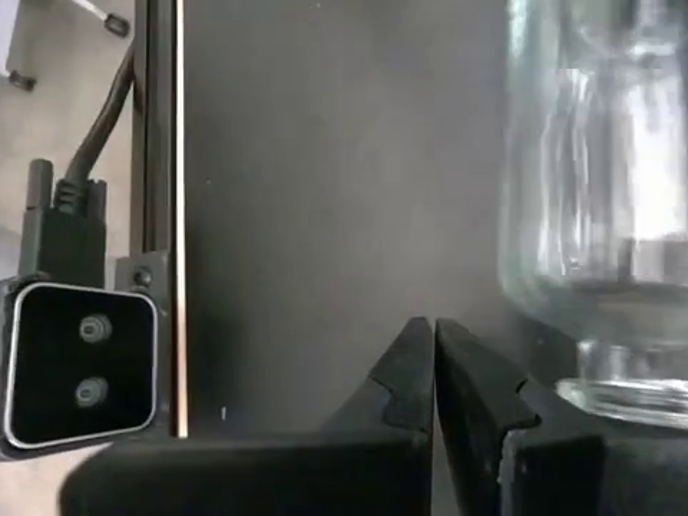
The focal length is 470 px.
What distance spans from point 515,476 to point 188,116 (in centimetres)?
17.3

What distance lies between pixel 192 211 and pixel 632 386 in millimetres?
151

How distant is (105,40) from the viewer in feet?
4.95

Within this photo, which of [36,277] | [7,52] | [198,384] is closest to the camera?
[36,277]

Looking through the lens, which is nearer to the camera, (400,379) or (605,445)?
(605,445)

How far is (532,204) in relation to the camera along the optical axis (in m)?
0.12

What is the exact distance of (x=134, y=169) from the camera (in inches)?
7.44

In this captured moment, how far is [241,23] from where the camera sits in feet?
0.60

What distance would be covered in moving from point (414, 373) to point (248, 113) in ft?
0.42

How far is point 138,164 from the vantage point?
0.19 meters

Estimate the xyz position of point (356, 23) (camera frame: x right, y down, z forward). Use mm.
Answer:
(5, -82, 163)

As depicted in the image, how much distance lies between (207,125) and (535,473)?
16.7cm

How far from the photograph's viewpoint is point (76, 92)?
4.975 ft

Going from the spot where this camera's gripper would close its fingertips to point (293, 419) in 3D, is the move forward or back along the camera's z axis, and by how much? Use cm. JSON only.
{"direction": "forward", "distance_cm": 3.8}

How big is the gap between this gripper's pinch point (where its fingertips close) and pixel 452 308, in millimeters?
26

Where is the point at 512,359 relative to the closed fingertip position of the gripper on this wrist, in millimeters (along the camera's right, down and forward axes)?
(23, 9, 15)

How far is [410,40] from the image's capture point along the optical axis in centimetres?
15.3

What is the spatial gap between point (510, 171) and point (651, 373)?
6.5 cm

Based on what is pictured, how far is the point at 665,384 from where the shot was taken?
0.10 metres

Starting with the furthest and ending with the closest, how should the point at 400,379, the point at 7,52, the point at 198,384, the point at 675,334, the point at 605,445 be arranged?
1. the point at 7,52
2. the point at 198,384
3. the point at 675,334
4. the point at 400,379
5. the point at 605,445

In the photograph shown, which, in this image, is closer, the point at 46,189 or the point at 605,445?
the point at 605,445

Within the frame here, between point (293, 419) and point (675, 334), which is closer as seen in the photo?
point (675, 334)

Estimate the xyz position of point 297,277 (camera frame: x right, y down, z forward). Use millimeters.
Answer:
(-14, 6, 153)

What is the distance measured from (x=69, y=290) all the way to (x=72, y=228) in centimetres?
2.6

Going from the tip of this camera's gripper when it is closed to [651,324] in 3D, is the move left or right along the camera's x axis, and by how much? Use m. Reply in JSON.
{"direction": "right", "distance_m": 0.052}

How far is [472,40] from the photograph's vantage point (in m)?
0.14

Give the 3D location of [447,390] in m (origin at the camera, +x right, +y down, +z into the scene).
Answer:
(0.020, 0.025, 0.085)
